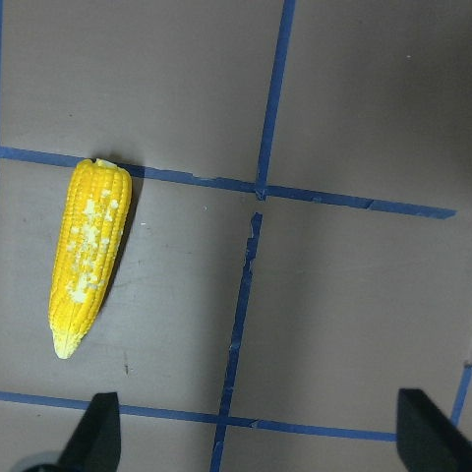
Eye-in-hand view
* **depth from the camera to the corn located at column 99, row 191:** 36.0 centimetres
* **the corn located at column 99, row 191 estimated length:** 17.8 centimetres
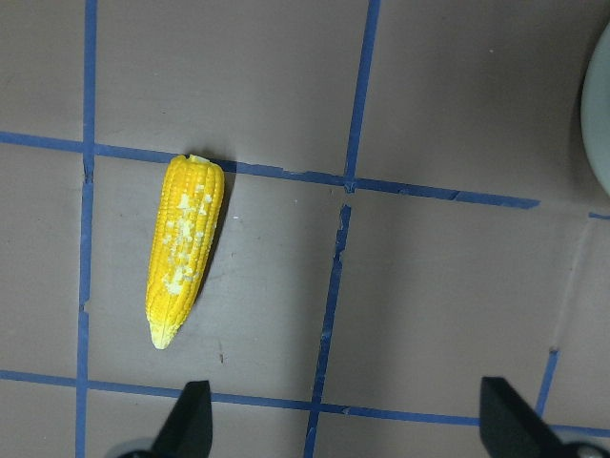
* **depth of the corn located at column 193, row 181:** 36.0 centimetres
